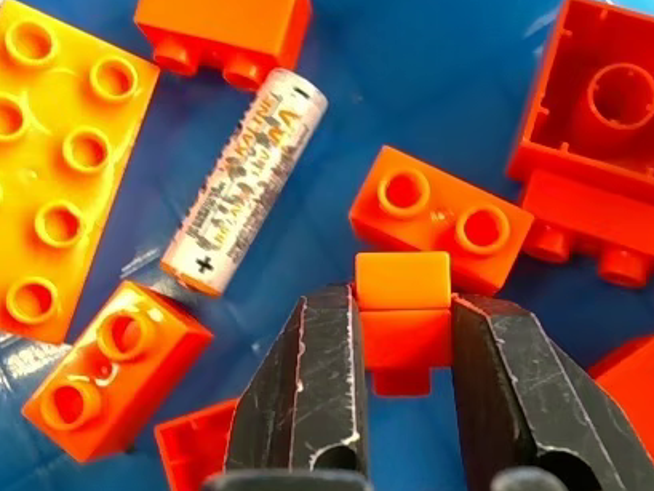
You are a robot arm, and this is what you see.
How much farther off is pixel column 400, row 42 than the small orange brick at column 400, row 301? 1.3 inches.
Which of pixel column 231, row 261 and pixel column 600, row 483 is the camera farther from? Pixel column 231, row 261.
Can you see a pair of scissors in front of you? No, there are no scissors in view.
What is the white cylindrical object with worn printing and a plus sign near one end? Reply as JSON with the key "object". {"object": "AA battery"}
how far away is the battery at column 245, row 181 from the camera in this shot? 5.0 inches.
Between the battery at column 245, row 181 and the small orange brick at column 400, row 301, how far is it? 1.6 inches.
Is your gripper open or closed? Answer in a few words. Open, with a gap between the jaws
